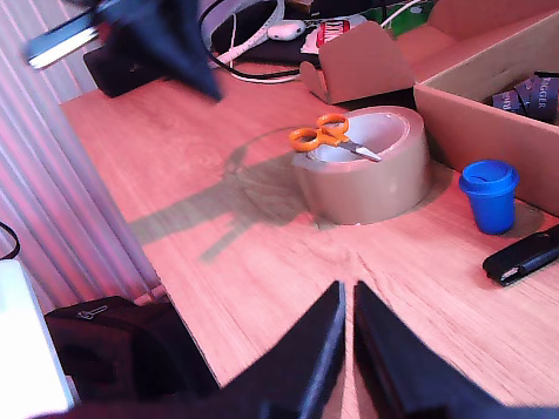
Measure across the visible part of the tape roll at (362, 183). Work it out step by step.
Actual size: about 10.6 cm
Edge pixels: (296, 180), (428, 154)
Size in the image = sqrt((428 - 296)^2 + (180 - 154)^2) = 135 px
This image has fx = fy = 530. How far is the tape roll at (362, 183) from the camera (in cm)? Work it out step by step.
Depth = focal length * actual size / size in the image = 530 * 10.6 / 135 = 41.6 cm
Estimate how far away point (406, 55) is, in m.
0.664
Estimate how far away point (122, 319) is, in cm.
93.5
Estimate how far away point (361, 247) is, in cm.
38.6
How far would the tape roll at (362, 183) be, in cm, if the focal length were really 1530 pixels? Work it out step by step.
Depth = focal length * actual size / size in the image = 1530 * 10.6 / 135 = 120.1 cm
